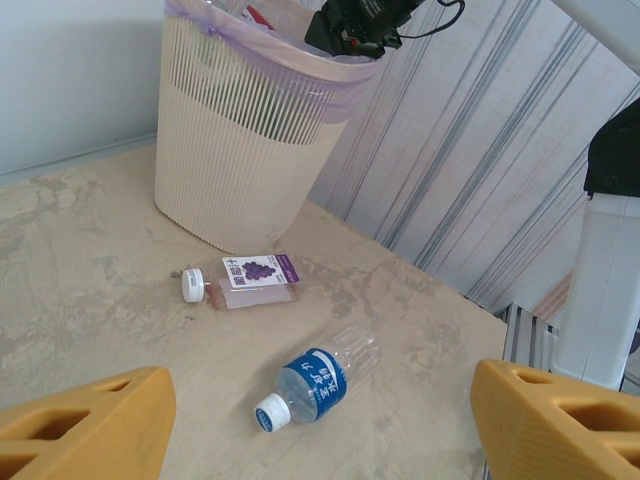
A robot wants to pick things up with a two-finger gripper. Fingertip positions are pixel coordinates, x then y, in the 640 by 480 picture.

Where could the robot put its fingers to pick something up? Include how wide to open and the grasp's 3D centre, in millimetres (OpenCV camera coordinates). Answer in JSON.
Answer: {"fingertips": [[296, 351], [348, 408]], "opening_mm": 82, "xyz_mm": [6, 152, 418]}

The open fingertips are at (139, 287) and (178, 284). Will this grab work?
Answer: No

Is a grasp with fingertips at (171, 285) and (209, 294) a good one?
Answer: Yes

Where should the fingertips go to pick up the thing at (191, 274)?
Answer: [[173, 295], [207, 292]]

